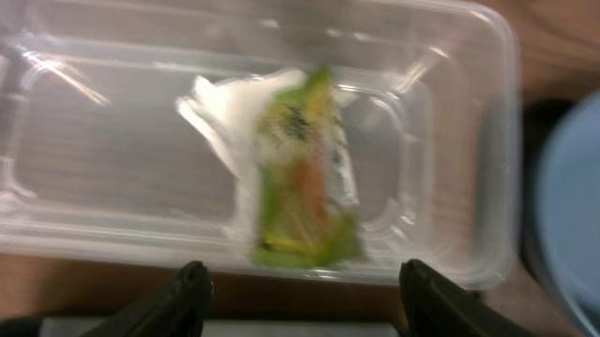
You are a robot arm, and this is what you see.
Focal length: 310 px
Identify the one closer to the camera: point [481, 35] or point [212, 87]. Point [212, 87]
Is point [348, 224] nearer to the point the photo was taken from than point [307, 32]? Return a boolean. True
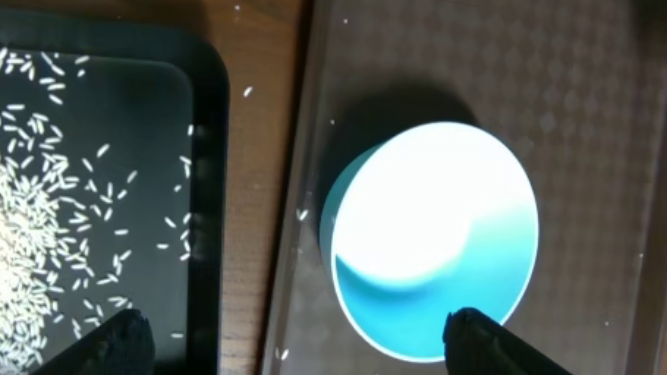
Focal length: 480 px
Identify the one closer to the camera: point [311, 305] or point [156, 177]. Point [156, 177]
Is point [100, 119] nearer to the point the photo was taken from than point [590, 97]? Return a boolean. True
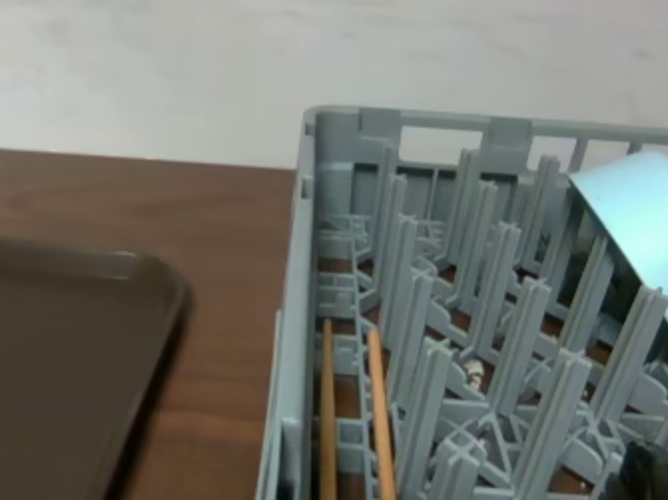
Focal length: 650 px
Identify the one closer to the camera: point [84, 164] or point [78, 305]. Point [78, 305]
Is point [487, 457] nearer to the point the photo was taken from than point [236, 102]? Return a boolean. True
